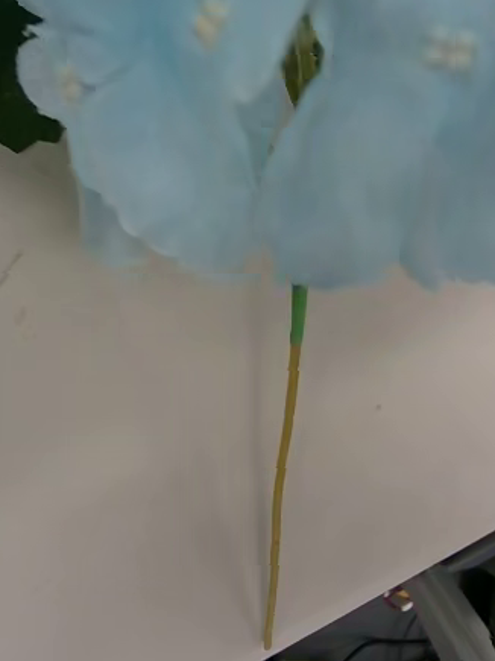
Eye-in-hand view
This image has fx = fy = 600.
farther from camera: the point at (489, 648) than the point at (331, 490)? (Y/N) Answer: Y
The point at (73, 441) — depth? Give it in inches. Number only. Answer: 7.5
Where along the depth axis is the point at (392, 515), counting from the camera? Give it in inches. Number only. Answer: 9.4
